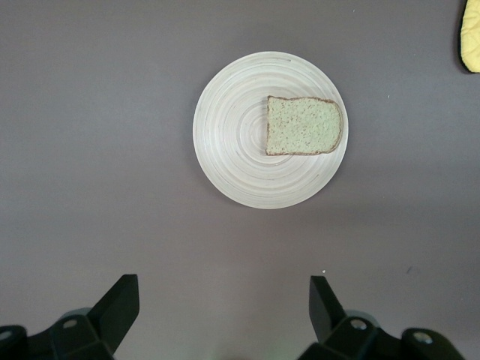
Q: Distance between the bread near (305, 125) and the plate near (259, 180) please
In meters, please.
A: 0.144 m.
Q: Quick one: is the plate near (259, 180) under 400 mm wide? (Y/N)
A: Y.
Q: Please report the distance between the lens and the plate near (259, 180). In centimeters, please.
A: 60.6 cm.
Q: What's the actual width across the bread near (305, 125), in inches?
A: 5.6 in.
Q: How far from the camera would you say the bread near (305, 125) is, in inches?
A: 22.1 in.
